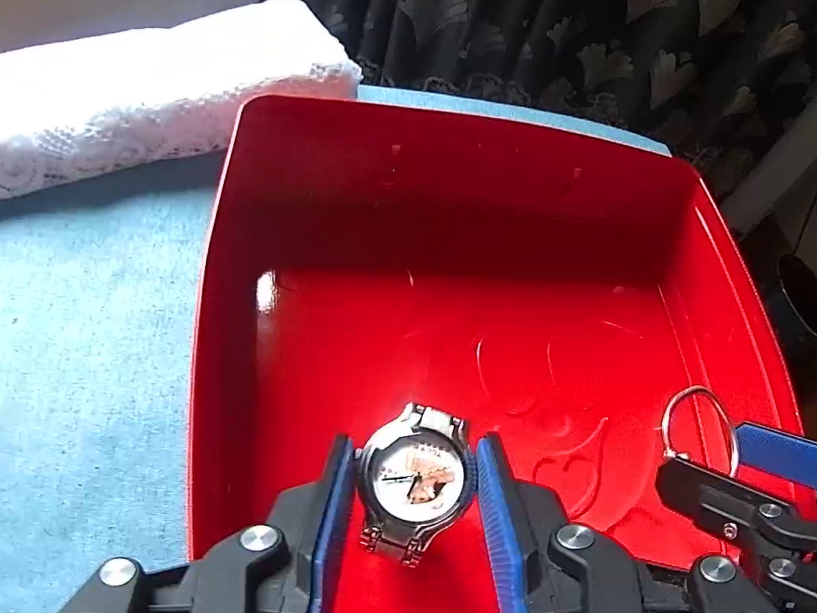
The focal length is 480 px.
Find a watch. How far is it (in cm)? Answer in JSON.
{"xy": [417, 470], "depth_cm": 11.3}
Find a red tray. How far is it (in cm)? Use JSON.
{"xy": [539, 283], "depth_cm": 25.6}
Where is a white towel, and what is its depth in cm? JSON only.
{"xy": [26, 120], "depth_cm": 18.6}
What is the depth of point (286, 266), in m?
0.23
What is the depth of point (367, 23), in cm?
68.0
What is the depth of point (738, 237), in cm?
98.2
